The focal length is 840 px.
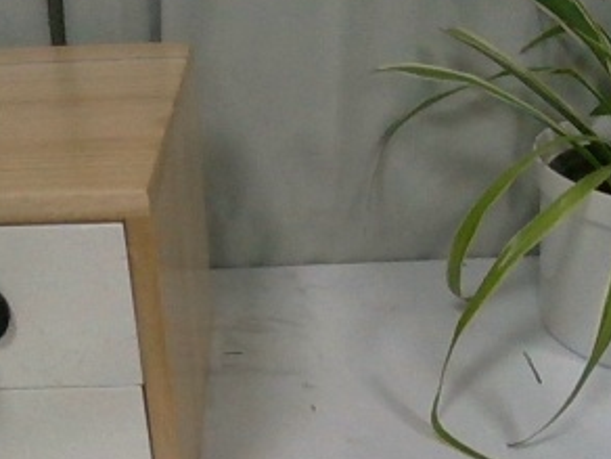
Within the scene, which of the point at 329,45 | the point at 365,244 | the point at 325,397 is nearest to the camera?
the point at 325,397

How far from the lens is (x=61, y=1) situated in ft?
1.963

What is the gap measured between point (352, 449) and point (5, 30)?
37.6 centimetres

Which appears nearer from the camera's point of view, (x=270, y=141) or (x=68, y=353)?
(x=68, y=353)

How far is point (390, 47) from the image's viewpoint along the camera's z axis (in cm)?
63.8

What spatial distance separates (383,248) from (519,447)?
9.76 inches

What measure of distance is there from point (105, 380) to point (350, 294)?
355mm

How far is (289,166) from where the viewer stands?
681 mm

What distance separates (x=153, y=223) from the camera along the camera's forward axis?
0.337m

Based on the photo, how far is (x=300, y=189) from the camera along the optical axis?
69.2 centimetres

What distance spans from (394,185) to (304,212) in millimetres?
77

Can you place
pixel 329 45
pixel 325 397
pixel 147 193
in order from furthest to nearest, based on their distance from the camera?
1. pixel 329 45
2. pixel 325 397
3. pixel 147 193

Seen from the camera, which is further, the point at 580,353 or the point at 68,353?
the point at 580,353

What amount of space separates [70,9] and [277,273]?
272mm

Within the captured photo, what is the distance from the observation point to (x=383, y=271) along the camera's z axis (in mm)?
727

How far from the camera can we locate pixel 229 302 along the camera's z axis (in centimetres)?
67.9

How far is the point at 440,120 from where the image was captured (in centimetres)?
66.7

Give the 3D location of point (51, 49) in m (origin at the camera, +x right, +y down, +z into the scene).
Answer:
(-0.171, -0.120, 0.563)

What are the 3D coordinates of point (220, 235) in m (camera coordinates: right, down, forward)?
(-0.073, 0.006, 0.710)

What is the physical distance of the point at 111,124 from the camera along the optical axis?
40.4 centimetres

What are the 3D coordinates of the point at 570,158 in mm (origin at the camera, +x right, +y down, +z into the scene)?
(185, -49, 606)

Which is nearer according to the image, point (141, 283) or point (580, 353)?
point (141, 283)

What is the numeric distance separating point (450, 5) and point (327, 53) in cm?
9.4
